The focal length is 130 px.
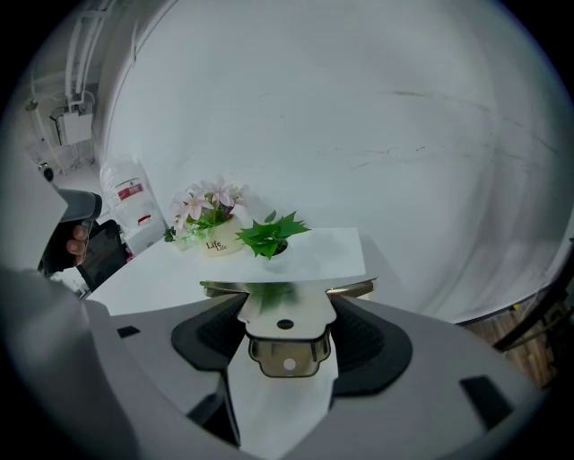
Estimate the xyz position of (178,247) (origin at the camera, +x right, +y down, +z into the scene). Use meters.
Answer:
(-0.369, 0.063, 0.382)

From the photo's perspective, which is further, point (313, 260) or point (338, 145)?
point (338, 145)

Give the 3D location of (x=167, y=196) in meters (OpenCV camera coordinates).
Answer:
(-0.699, -0.187, 0.617)

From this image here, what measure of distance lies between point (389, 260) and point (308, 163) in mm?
387

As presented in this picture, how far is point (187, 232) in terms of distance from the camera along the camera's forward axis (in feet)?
0.760

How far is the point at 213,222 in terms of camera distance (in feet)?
0.903

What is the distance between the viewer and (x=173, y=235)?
359 millimetres

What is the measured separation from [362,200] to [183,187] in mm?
728

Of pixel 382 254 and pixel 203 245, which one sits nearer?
pixel 203 245

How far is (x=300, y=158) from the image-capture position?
1.068ft

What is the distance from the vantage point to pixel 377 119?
0.733 feet

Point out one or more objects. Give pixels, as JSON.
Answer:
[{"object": "silver metal plate", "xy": [287, 311]}]

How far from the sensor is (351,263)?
21.5cm

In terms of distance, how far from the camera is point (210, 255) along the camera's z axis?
31.5cm

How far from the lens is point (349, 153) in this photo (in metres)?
0.282

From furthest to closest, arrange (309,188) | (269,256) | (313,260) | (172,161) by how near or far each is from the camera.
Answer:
(172,161)
(309,188)
(313,260)
(269,256)

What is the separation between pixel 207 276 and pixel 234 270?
6.6 centimetres

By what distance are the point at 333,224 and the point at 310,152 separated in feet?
0.671
